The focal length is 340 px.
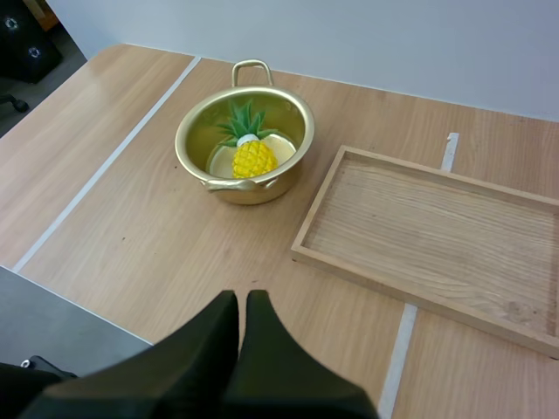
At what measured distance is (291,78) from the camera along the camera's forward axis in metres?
0.56

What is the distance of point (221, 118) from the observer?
0.46 metres

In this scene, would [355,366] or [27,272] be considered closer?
[355,366]

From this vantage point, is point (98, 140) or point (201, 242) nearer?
point (201, 242)

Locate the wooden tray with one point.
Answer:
[436,227]

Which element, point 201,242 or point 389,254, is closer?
point 389,254

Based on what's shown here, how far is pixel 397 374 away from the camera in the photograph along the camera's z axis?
30.9cm

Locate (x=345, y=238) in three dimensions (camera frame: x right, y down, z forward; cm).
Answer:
(7.1, 3.0, 38.0)

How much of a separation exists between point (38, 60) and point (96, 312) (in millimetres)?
2098

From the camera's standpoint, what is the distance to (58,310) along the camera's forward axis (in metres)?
1.21

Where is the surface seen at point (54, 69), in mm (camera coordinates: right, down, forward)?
(-1316, -827, 1947)

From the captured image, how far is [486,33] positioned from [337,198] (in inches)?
10.28

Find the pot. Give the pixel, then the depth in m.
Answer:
(249, 191), 0.356 m

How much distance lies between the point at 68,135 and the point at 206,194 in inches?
11.14

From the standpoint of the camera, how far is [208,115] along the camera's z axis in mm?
444

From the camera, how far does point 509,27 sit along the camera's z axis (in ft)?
1.25

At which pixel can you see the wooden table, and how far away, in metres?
(131, 236), 0.425 metres

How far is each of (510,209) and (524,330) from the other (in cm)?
14.1

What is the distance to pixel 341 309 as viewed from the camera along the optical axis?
0.35m

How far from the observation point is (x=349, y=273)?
0.35m
